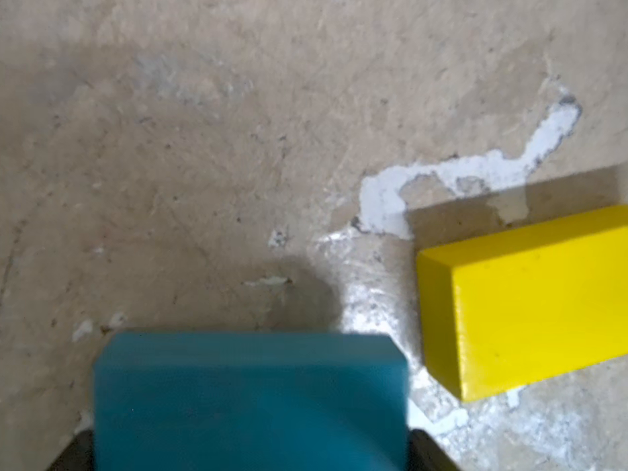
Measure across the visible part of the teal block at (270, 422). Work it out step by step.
Physical size ~ 5.9 cm
Endpoints: (95, 422), (406, 422)
Apparent size = 406 - 95 = 311 px
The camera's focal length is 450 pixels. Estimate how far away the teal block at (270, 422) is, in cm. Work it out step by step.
Distance from the camera = focal length * physical size / apparent size = 450 * 5.9 / 311 = 8.5 cm
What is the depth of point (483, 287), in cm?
9.7
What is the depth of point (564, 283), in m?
0.10
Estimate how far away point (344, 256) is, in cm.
10.6
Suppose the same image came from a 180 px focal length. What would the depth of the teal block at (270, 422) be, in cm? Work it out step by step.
Distance from the camera = focal length * physical size / apparent size = 180 * 5.9 / 311 = 3.4 cm
